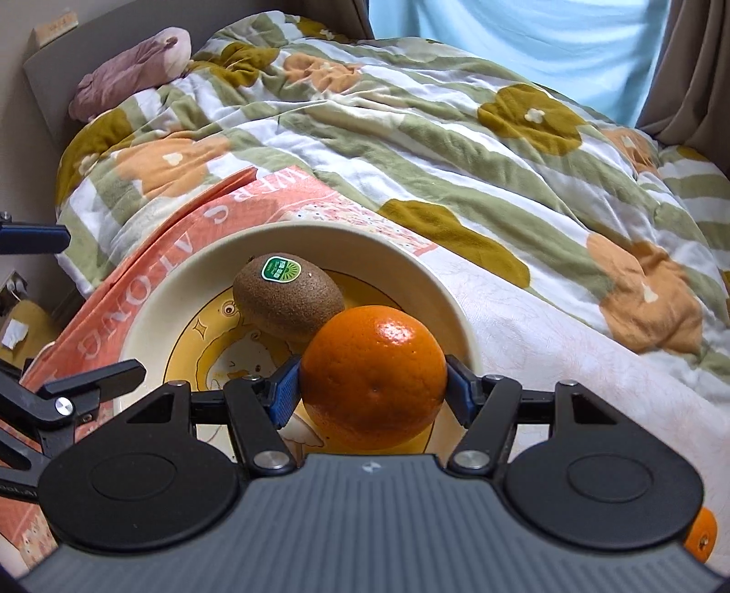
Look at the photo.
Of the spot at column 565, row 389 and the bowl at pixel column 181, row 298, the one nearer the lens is the spot at column 565, row 389.
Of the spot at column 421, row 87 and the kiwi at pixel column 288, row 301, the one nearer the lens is the kiwi at pixel column 288, row 301.
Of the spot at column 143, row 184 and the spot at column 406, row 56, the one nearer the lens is the spot at column 143, row 184.
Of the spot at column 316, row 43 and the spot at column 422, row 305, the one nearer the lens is the spot at column 422, row 305.
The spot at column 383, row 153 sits 63.6 cm from the camera.
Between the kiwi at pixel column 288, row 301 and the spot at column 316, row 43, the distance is 115.1 cm.
